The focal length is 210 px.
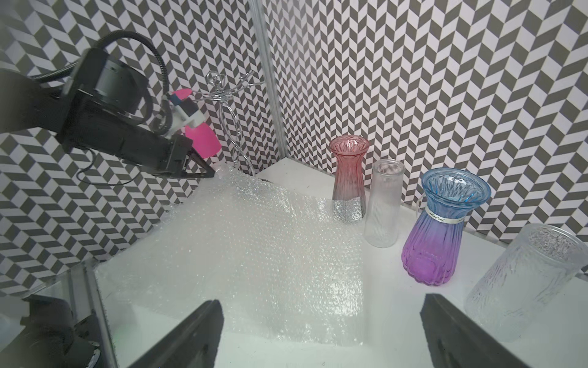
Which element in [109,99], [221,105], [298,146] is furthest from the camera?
[298,146]

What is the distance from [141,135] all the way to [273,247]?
353 millimetres

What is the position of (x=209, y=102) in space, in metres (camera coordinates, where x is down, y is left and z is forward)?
(-0.266, 0.306, 0.672)

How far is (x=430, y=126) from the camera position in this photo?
51.4 cm

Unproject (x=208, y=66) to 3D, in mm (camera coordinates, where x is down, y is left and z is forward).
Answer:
(-364, 297, 648)

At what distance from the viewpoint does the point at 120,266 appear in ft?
1.747

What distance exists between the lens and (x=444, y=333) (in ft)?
0.248

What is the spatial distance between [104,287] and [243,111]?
2.031 ft

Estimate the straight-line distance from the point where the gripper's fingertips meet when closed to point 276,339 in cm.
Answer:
35.5

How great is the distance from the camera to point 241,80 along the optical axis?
0.730 meters

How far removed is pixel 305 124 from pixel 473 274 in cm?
64.2

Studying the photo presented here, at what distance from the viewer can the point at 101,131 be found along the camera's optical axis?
12.14 inches

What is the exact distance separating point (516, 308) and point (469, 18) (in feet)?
1.535

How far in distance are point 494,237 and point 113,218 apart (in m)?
1.030

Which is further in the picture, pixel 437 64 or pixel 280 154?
pixel 280 154

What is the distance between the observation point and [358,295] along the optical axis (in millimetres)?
432

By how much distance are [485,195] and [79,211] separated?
882 mm

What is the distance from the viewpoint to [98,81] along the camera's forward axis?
0.956ft

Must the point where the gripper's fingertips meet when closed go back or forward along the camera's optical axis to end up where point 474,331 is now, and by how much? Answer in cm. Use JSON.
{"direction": "back", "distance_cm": 2.7}

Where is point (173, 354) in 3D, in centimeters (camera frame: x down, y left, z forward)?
(4.8, 4.1, 6.4)

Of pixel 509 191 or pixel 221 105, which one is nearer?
pixel 509 191

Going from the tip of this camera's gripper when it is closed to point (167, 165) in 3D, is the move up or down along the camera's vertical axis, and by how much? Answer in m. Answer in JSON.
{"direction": "up", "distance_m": 0.092}

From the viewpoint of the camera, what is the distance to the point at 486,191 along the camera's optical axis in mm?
316

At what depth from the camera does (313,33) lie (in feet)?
1.985

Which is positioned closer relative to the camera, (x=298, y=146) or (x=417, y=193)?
(x=417, y=193)

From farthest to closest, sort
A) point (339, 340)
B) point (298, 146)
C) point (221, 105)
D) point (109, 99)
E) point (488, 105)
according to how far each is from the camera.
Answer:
1. point (298, 146)
2. point (221, 105)
3. point (488, 105)
4. point (339, 340)
5. point (109, 99)

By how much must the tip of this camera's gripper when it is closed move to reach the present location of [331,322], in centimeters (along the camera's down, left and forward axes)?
(18.7, -5.5, 30.0)
